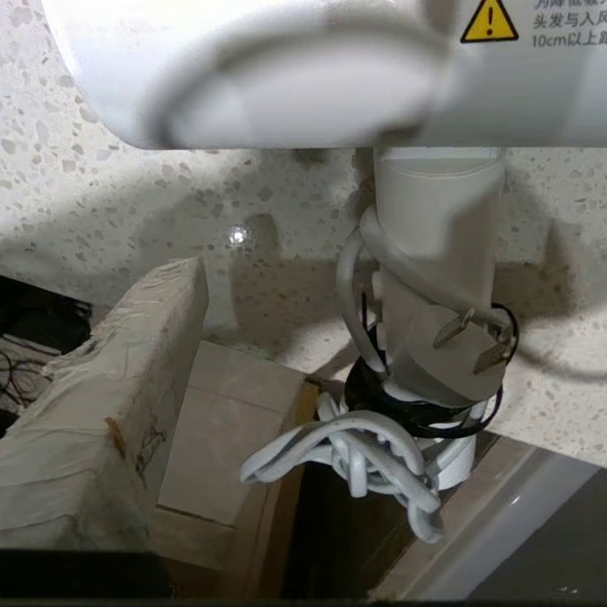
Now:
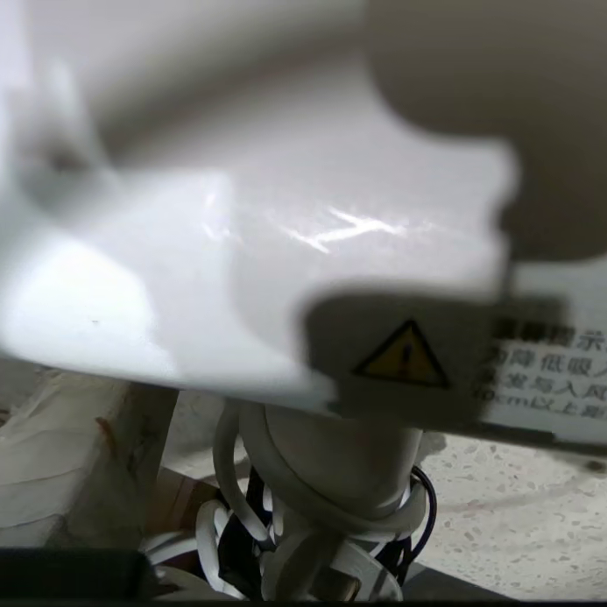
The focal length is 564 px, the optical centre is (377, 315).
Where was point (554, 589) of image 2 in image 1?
out of view
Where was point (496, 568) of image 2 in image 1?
[578, 429]
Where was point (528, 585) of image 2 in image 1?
out of view
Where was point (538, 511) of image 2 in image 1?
[606, 353]
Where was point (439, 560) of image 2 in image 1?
[526, 426]
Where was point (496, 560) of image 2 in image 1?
[577, 418]
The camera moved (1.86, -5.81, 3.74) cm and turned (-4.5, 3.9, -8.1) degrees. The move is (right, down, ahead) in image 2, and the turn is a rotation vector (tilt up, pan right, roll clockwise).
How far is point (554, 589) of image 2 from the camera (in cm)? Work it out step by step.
In image 1: out of view, so can't triangulate
Estimated depth ≈ 22.6 cm
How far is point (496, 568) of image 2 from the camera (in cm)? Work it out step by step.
In image 1: (578, 429)
Lens distortion: small
Corrected for the turn = (578, 429) rotated by (4.5, -3.9, 8.1) degrees = (519, 405)
Parallax in y = 405 - 568 = -163 px
Pixels from centre = 405 - 315 = 90 px
Depth = (focal length · move down - pixels from centre · move ahead) / parallax = (564 · (-5.81) - 90 · 3.74) / (-163) = (-3276.84 - 336.6) / (-163) = -3613.44 / (-163) = 22.2 cm
